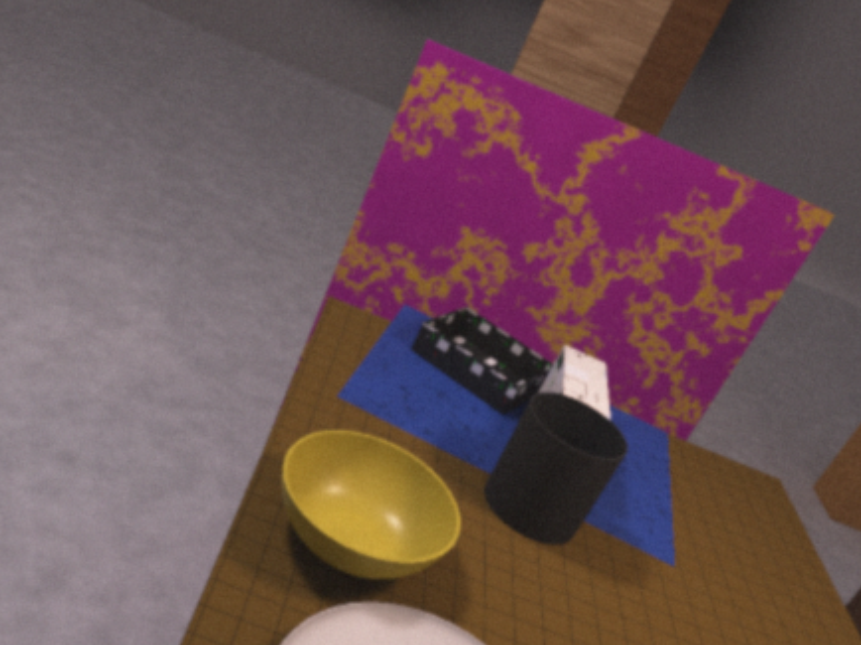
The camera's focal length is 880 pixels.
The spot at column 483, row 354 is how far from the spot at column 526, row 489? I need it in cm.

37.6

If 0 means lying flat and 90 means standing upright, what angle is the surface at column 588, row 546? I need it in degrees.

0

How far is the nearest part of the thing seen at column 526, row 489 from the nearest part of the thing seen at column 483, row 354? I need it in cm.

12.4

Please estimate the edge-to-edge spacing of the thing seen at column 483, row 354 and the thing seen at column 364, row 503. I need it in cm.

28.8

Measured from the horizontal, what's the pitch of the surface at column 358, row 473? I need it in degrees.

52

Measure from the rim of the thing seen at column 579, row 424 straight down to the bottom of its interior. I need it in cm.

11.6

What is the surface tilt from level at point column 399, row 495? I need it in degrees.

52

